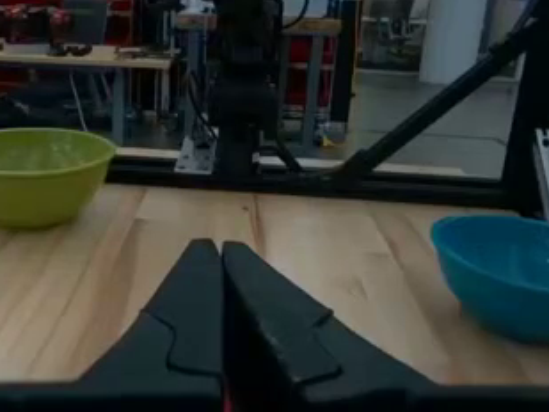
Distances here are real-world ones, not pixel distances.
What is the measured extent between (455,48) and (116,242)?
5402 millimetres

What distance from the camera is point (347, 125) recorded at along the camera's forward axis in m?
4.605

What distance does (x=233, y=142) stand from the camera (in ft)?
2.517

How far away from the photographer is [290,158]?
831 millimetres

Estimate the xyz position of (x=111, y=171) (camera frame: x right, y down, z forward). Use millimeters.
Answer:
(-237, -50, 807)

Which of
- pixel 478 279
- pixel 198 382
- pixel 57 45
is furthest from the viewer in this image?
pixel 57 45

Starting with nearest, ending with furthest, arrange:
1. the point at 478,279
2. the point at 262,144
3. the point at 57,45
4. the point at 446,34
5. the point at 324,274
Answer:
the point at 478,279 < the point at 324,274 < the point at 262,144 < the point at 57,45 < the point at 446,34

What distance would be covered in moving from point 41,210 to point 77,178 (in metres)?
0.052

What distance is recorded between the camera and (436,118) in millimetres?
799

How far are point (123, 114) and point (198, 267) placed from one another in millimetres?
3291

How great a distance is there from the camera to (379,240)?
0.688 metres

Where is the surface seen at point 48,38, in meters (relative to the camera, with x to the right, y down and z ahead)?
(-1.325, -0.987, 3.174)

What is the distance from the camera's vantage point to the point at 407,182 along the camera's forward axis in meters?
0.879

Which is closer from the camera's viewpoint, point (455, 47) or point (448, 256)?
point (448, 256)

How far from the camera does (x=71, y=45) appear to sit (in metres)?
3.252

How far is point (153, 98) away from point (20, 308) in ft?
11.642

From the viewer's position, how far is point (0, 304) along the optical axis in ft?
1.516

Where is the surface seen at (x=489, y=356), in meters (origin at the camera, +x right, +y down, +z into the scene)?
(0.163, 0.115, 0.483)

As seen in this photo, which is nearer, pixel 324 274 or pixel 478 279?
pixel 478 279

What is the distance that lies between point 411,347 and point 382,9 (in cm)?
535.9

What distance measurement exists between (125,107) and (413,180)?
2.623 meters

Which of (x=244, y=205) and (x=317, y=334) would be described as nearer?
(x=317, y=334)

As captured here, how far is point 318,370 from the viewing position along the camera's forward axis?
2.52 inches
